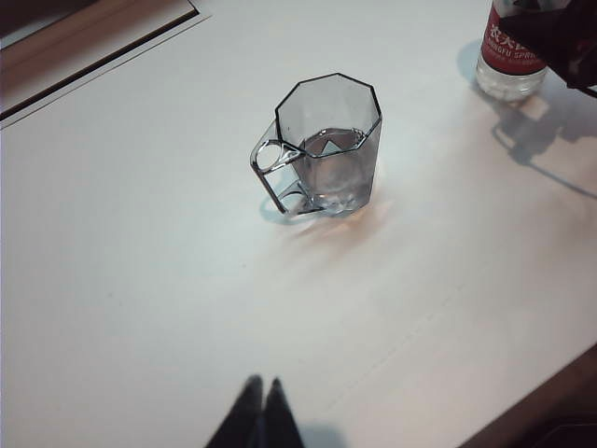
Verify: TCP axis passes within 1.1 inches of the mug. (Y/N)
N.
